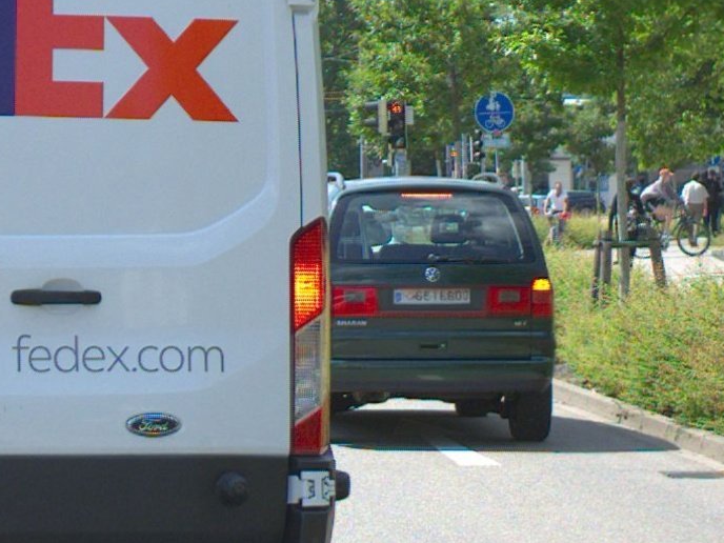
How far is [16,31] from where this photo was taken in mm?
9216

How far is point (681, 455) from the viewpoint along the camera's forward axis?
883 inches

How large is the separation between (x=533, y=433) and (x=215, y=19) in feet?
50.5

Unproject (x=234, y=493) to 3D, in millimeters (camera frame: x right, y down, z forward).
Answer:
(-327, 563, 9245)

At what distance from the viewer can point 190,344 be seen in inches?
364

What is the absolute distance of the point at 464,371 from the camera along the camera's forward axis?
75.6 ft

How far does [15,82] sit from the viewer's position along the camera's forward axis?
30.2ft

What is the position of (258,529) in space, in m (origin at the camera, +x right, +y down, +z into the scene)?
(-0.26, 0.66, 9.25)

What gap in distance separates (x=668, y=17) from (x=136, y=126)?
23184mm

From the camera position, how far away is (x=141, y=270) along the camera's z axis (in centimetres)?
923

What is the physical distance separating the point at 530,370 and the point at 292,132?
545 inches

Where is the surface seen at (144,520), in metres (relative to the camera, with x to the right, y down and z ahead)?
(-0.55, 0.63, 9.16)

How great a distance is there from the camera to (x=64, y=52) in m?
9.24

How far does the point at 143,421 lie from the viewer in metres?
9.18

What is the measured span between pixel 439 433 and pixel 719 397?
6.73 ft

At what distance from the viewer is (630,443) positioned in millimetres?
23432
